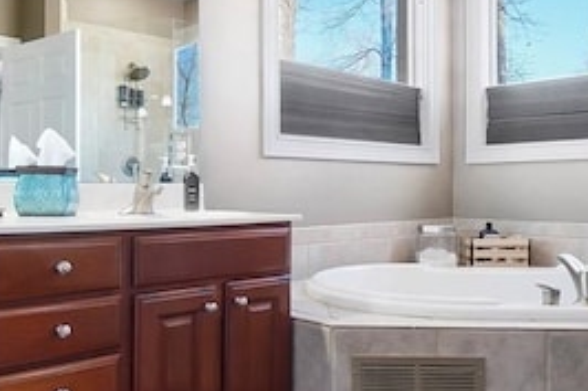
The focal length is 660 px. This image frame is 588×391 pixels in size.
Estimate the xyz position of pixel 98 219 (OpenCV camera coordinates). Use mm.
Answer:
(-528, 65, 1741)

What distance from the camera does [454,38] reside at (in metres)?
3.71

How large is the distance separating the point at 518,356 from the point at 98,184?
149cm

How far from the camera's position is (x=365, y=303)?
2267mm

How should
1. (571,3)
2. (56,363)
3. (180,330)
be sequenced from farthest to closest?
1. (571,3)
2. (180,330)
3. (56,363)

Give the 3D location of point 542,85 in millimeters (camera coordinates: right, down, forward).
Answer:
(1253, -562, 3439)

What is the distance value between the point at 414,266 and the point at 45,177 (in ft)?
6.09

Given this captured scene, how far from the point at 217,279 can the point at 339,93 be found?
4.92 feet

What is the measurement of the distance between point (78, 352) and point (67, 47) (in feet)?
3.56

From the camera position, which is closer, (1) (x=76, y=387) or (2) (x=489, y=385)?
(1) (x=76, y=387)

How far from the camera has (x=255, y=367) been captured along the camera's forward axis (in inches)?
81.7

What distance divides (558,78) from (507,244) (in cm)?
88

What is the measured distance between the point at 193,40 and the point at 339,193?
103 centimetres

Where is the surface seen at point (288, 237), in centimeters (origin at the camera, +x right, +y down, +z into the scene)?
(-3, 14, 223)

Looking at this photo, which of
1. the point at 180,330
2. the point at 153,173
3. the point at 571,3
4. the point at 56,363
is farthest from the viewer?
the point at 571,3

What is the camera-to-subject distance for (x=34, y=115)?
2093 millimetres

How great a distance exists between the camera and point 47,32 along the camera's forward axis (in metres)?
2.14

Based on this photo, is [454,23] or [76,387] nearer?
[76,387]

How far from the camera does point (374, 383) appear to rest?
2.07 metres

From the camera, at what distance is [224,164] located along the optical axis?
264 centimetres

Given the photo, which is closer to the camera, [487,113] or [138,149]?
[138,149]

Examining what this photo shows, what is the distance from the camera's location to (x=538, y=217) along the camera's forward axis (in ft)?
11.2

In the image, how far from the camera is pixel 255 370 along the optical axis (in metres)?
2.08
